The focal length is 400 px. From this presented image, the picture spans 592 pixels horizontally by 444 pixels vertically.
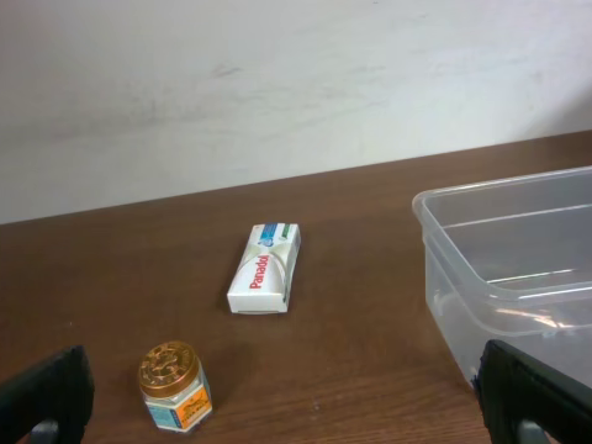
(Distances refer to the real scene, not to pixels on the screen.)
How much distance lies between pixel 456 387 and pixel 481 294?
9.6 cm

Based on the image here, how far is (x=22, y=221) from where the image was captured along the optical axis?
2.018 ft

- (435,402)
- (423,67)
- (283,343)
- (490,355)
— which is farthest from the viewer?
(423,67)

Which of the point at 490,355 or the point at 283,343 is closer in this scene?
the point at 490,355

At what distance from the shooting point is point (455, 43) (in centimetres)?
55.4

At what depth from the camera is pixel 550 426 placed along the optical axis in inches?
2.79

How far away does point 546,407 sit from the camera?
72 mm

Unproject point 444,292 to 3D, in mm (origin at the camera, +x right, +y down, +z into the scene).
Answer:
(103, 49, 279)

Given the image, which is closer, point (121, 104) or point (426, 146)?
point (121, 104)

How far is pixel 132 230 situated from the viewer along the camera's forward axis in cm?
53.9

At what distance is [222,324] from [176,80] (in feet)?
1.160

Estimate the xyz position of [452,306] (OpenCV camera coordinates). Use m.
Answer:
(0.108, 0.059, 0.279)

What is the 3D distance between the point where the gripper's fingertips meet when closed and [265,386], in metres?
0.219

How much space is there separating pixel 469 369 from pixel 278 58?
44.3cm

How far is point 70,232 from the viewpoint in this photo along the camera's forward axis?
1.834 feet

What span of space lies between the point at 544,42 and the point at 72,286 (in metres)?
0.694

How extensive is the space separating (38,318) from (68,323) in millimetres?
41

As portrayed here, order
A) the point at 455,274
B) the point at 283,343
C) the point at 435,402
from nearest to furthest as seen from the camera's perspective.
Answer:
the point at 455,274, the point at 435,402, the point at 283,343

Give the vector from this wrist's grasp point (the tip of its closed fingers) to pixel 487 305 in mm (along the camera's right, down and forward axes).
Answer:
(104, 10, 117)

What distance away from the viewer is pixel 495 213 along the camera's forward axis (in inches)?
12.72

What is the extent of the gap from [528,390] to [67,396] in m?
0.094

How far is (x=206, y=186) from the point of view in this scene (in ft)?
2.030

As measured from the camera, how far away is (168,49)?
524 millimetres

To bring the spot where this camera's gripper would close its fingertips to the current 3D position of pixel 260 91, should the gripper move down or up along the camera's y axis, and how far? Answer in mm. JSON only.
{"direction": "up", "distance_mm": 216}

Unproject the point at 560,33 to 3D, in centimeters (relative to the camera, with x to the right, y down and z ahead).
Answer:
(37.0, -26.4, 56.2)

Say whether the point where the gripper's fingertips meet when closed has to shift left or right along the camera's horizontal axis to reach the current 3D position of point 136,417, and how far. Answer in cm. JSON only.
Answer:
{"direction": "left", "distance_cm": 11.2}

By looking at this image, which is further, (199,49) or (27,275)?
(199,49)
